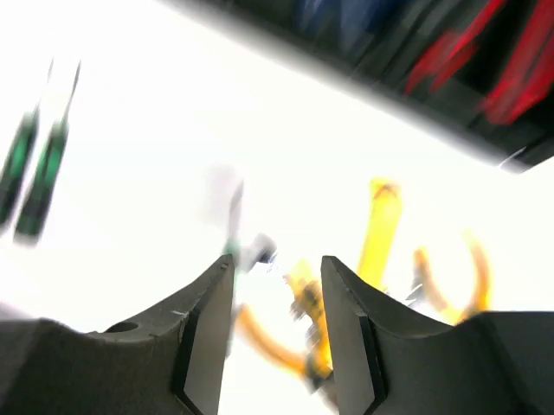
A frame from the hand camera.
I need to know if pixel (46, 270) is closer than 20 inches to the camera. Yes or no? yes
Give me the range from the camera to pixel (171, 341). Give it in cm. 6.3 centimeters
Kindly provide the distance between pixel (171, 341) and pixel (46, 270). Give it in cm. 28.8 centimeters
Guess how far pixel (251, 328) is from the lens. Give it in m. 0.293 meters
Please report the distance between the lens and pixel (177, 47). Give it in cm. 24.9 centimeters
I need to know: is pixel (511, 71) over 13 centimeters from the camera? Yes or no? yes
